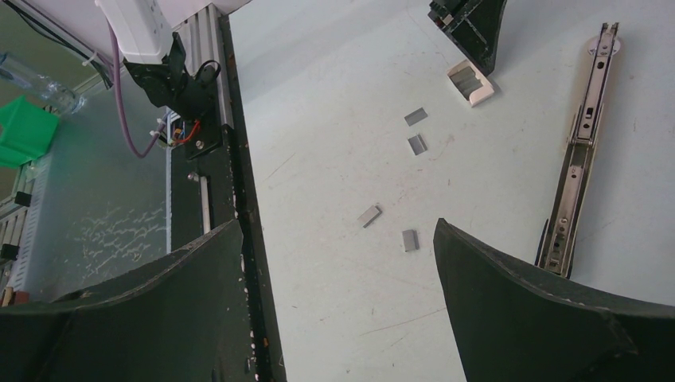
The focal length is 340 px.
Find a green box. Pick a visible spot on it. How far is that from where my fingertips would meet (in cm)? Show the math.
Where the fingertips would meet: at (336, 230), depth ≈ 14.9 cm
Green box: at (29, 123), depth ≈ 75.9 cm
Ahead = object depth - fingertip depth = 75.9 - 14.9 = 61.0 cm
Right of the fingertips ≈ -69.4 cm
Down from the fingertips ≈ -16.7 cm
Total distance = √(ahead² + right² + down²) = √(61.0² + (-69.4)² + (-16.7)²) = 93.9 cm
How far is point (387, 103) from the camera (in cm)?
46.2
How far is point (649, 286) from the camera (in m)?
0.283
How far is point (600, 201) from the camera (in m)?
0.320
